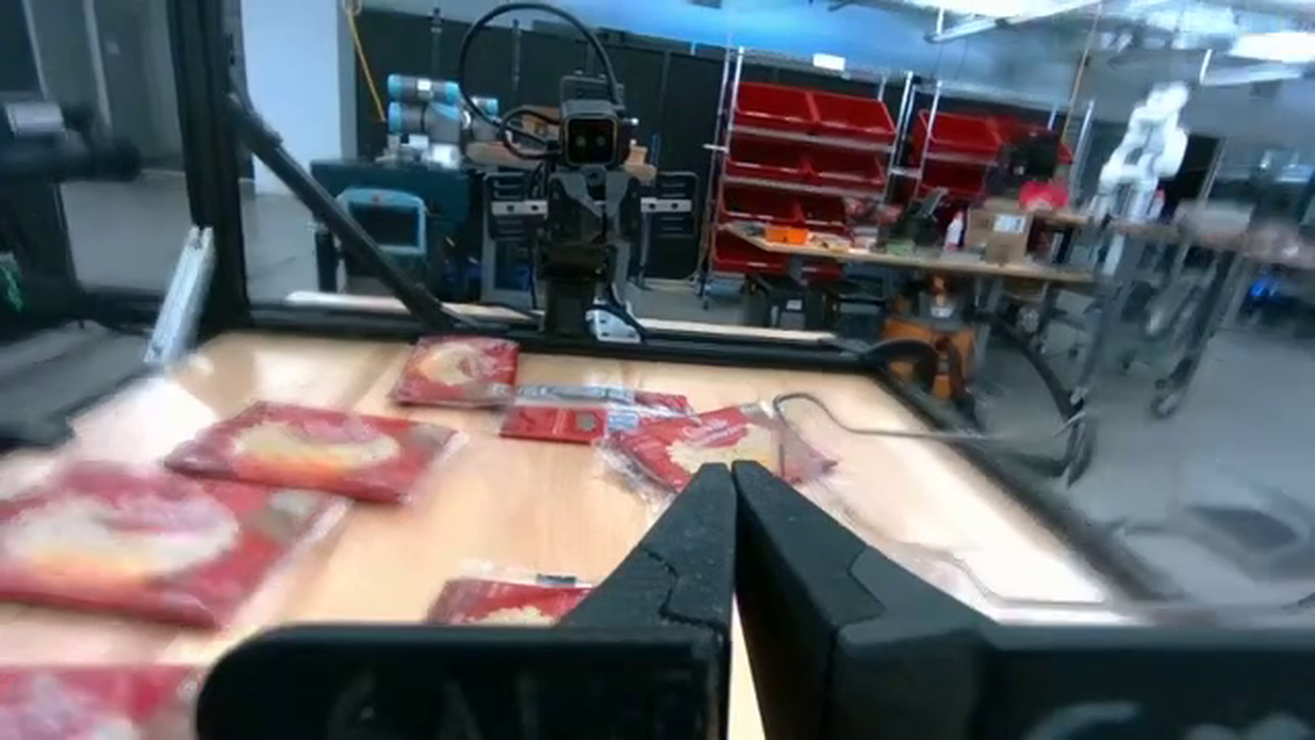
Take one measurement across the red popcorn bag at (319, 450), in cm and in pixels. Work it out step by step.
Actual size ≈ 16.0 cm
Edges: (200, 433), (428, 466)
Size in pixels = √((428 − 200)² + (466 − 433)²) = 230 px
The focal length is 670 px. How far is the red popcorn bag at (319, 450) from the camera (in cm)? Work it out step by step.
Depth = focal length × actual size / size in pixels = 670 × 16.0 / 230 = 46.6 cm
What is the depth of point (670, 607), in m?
0.06
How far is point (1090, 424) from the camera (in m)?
3.16
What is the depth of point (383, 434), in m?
0.48
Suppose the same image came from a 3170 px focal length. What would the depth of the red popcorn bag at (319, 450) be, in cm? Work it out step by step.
Depth = focal length × actual size / size in pixels = 3170 × 16.0 / 230 = 220.5 cm
